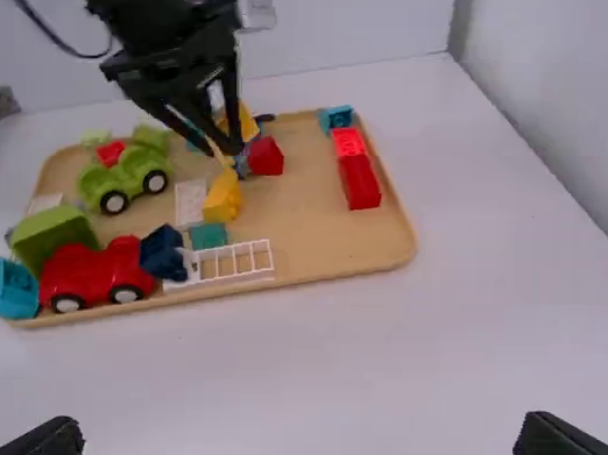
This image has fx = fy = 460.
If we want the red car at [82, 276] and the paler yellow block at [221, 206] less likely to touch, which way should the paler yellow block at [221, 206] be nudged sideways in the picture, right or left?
Right.
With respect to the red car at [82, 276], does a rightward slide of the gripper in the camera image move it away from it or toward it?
Away from it.
